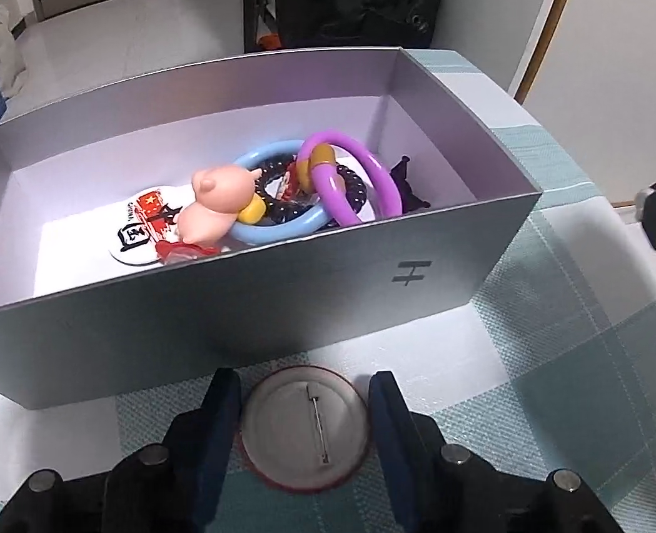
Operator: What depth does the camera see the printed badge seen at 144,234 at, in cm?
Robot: approx. 15 centimeters
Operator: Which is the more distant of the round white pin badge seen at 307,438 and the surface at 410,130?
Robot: the surface at 410,130
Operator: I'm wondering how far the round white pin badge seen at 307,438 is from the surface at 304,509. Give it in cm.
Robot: approx. 2 centimeters
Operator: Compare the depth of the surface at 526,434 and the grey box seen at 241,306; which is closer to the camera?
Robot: the grey box seen at 241,306
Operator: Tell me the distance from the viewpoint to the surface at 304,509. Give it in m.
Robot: approx. 0.10 meters
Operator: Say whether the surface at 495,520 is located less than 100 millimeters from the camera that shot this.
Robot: yep
